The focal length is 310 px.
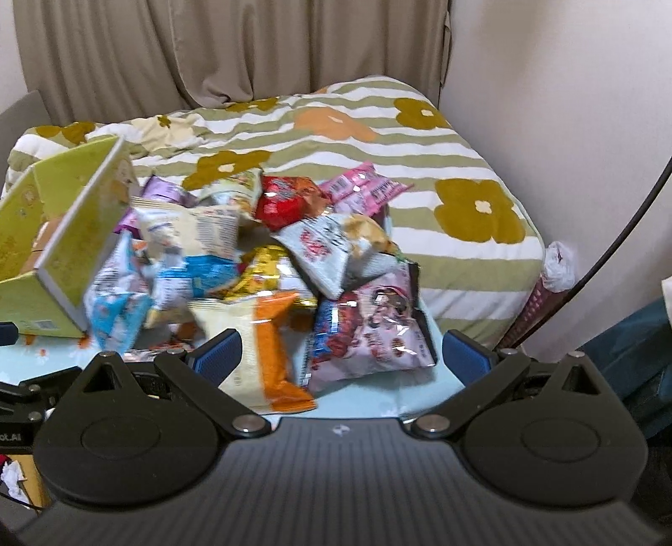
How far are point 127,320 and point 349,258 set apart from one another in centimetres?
23.2

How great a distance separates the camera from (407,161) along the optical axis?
0.88 m

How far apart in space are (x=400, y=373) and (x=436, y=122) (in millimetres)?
1058

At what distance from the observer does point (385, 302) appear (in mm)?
263

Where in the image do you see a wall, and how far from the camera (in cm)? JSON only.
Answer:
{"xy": [567, 105], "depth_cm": 63.4}

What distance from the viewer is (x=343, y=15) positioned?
109.3cm

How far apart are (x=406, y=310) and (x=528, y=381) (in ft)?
0.60

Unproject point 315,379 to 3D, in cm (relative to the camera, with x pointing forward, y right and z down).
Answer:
(26.4, -2.2, 10.8)

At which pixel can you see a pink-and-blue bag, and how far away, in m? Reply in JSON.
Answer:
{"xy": [370, 324], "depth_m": 0.253}

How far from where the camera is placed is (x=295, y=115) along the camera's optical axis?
1.01 meters

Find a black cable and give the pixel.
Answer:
[630, 227]

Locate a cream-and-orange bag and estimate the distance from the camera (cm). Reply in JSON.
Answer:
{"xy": [261, 336], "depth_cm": 24.6}

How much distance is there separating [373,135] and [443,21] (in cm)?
78.5

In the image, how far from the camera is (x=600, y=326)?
607 mm

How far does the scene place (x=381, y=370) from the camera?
0.817 feet

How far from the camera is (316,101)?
109.5 centimetres

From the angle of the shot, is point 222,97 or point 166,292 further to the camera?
point 222,97

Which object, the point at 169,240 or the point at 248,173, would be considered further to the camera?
the point at 248,173

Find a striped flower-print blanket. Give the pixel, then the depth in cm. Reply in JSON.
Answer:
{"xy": [378, 139], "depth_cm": 97.3}

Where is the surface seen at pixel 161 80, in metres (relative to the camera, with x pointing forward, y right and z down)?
(1.146, -0.863, -0.855)

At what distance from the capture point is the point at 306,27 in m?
1.11

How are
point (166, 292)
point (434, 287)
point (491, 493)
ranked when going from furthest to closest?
point (434, 287), point (166, 292), point (491, 493)
